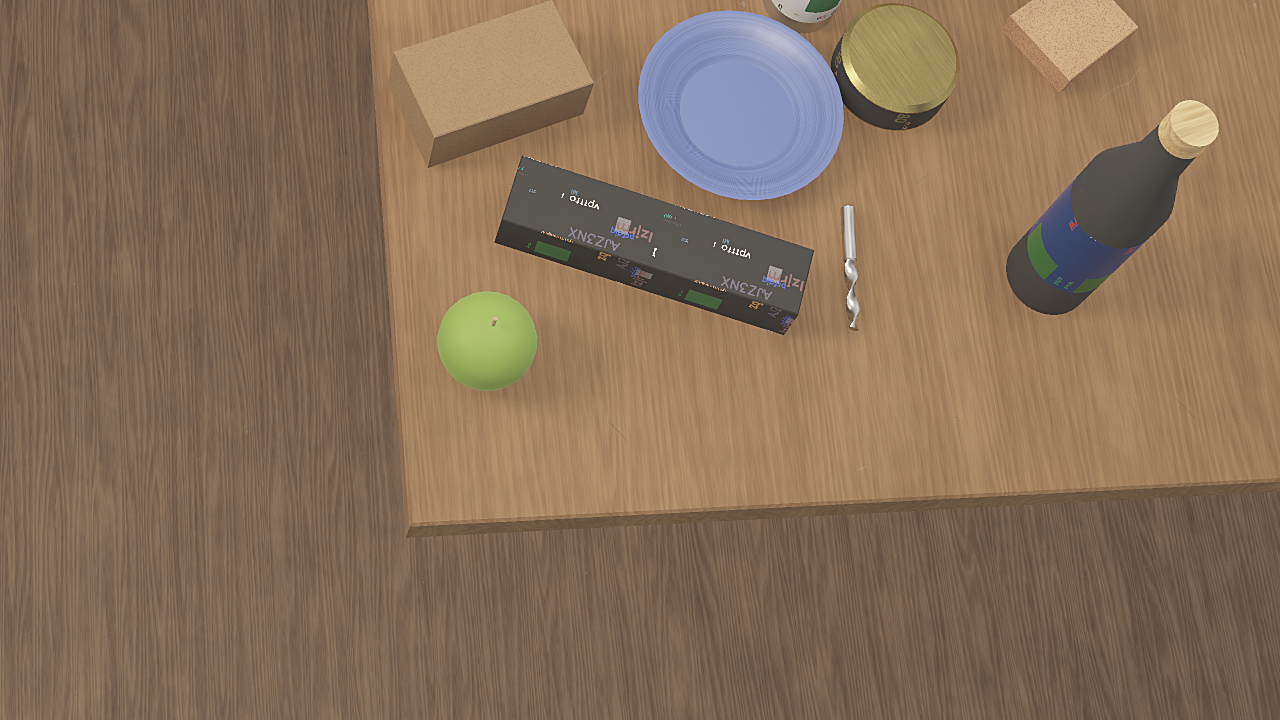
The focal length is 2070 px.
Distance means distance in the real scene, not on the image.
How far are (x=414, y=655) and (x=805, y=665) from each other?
1.386 ft

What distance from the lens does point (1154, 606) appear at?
7.698 ft

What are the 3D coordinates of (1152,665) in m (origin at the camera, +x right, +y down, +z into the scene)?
(0.574, 0.342, 2.321)

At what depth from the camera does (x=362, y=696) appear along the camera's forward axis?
214.0cm

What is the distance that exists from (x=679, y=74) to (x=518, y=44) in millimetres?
122

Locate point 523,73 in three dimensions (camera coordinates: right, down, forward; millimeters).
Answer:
(-76, -186, 1347)

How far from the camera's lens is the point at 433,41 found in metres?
1.342

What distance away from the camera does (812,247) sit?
1.396 m

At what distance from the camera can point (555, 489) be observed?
1.302 meters

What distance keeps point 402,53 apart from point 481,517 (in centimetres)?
30.4

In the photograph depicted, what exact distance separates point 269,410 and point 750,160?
96.7cm

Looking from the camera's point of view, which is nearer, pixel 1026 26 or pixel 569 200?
pixel 569 200

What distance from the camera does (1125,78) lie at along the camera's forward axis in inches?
58.74

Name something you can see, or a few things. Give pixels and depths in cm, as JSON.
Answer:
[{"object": "plate", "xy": [741, 105], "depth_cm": 141.9}, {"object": "can", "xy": [895, 66], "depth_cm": 141.7}]

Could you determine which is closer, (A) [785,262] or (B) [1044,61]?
(A) [785,262]

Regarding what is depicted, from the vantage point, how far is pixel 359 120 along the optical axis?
2.366 metres

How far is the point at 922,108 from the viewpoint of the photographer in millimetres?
1412

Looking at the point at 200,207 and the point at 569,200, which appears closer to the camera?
the point at 569,200
